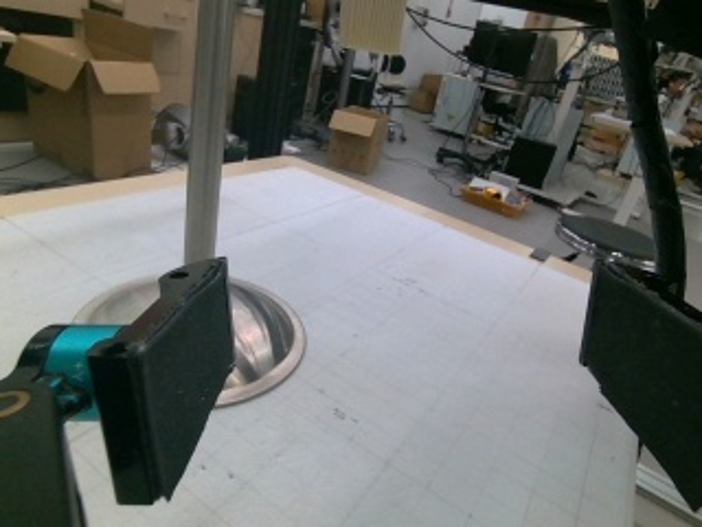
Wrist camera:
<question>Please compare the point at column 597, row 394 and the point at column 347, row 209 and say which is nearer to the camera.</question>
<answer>The point at column 597, row 394.</answer>
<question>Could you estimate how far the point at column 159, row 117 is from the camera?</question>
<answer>2.529 metres.</answer>
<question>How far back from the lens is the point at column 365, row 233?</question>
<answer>0.542 metres.</answer>
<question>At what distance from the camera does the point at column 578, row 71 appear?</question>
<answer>3.623 metres.</answer>
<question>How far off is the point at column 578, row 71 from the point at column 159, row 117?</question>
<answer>3.063 metres.</answer>
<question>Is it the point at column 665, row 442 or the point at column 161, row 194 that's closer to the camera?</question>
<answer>The point at column 665, row 442.</answer>
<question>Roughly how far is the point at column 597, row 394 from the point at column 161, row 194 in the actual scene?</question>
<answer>0.464 metres.</answer>
